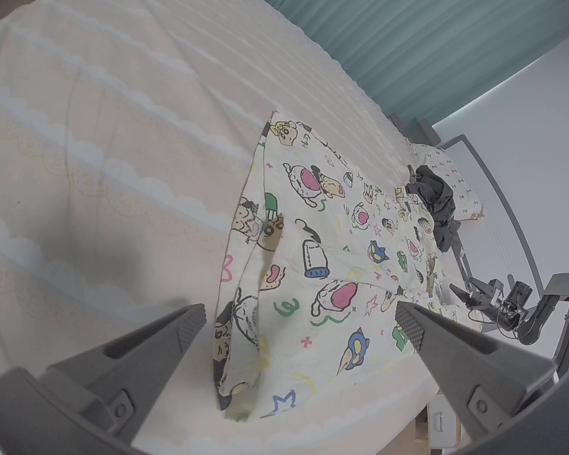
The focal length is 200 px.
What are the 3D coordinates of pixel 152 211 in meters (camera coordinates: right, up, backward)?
(-0.090, 0.009, -0.126)

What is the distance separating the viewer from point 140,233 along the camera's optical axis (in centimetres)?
11.7

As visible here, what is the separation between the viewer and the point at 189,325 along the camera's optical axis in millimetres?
84

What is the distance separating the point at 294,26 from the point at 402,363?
1.291m

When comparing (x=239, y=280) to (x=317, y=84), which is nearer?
(x=239, y=280)

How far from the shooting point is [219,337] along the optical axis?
0.402 feet

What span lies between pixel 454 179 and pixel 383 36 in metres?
1.130

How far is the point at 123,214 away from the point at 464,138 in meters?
2.119

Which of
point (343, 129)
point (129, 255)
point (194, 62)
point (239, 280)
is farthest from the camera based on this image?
point (343, 129)

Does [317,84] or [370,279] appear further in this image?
[317,84]

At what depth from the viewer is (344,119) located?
485mm

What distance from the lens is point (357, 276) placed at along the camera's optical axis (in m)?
0.183

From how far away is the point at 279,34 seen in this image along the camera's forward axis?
49.8 centimetres

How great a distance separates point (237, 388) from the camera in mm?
107

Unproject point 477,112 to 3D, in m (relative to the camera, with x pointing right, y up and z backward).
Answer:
(1.695, 0.972, -1.158)

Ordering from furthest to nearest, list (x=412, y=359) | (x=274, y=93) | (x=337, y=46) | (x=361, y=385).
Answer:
1. (x=337, y=46)
2. (x=274, y=93)
3. (x=412, y=359)
4. (x=361, y=385)

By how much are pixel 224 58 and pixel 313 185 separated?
0.815 feet

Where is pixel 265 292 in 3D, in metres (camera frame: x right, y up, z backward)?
(-0.013, -0.045, -0.138)

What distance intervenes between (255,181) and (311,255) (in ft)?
0.286

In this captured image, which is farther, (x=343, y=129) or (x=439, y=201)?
(x=439, y=201)

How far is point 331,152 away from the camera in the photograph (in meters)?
0.306

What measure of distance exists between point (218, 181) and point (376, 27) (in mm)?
1540

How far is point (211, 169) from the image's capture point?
0.170 metres
